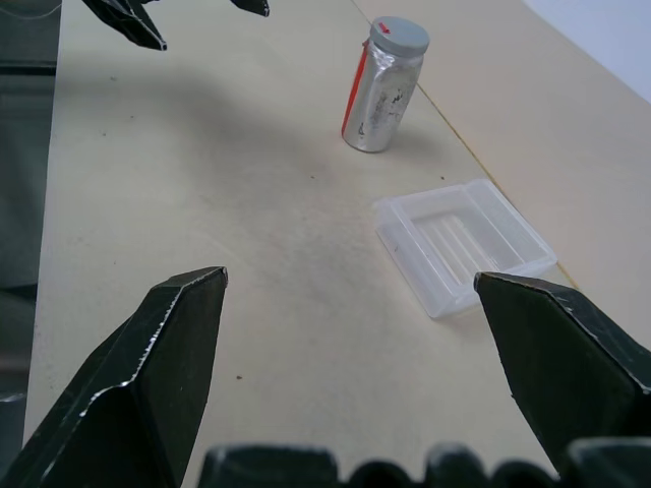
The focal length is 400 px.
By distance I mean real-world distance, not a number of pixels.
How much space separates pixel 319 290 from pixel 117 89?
27.9cm

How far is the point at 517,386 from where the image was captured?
86 millimetres

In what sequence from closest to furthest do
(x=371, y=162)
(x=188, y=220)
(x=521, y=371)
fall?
(x=521, y=371) < (x=188, y=220) < (x=371, y=162)

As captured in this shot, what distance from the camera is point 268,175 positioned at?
0.353 m

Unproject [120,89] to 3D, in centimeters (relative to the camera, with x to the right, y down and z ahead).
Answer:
(-19.1, -14.8, 38.2)

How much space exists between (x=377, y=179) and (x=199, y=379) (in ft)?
1.046

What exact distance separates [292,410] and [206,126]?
0.870 ft

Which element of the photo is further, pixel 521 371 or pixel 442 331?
pixel 442 331

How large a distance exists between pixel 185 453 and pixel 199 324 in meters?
0.024

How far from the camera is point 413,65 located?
0.334m

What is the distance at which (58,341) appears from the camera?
233 mm

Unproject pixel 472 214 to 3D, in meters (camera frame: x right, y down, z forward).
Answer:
(0.135, -0.027, 0.358)

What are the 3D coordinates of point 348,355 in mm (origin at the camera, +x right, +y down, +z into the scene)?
(18, 73, 264)

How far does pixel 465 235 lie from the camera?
0.349 metres

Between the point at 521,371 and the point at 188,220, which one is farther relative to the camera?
the point at 188,220

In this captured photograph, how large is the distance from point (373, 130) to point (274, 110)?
107 millimetres

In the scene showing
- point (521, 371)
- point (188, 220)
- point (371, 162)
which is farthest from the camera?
point (371, 162)

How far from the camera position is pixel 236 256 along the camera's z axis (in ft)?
0.965

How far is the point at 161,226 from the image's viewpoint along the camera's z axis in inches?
11.70

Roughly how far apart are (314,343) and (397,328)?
6.1 cm

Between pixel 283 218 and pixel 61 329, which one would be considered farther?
pixel 283 218

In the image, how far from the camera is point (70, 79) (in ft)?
1.227

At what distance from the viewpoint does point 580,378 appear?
2.64 inches
